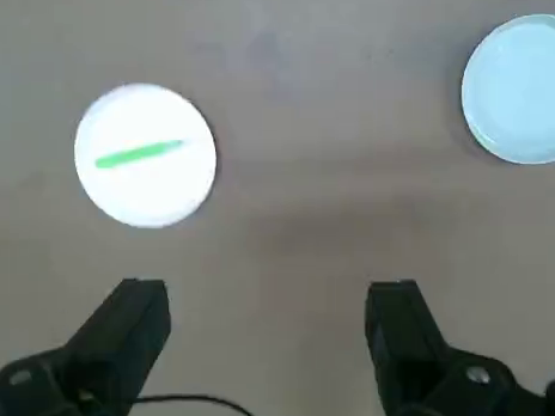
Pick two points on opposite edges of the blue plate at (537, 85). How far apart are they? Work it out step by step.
Actual size ≈ 18.5 cm
Opposite edges: (537, 14), (537, 163)
Size in pixels = 163 - 14 = 149 px
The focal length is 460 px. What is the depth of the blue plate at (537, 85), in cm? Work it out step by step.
Depth = focal length * actual size / size in pixels = 460 * 18.5 / 149 = 57.1 cm
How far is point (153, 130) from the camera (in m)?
0.596
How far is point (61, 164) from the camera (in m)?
0.614
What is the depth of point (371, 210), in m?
0.609
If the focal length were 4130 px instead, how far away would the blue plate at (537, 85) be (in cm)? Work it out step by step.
Depth = focal length * actual size / size in pixels = 4130 * 18.5 / 149 = 512.8 cm
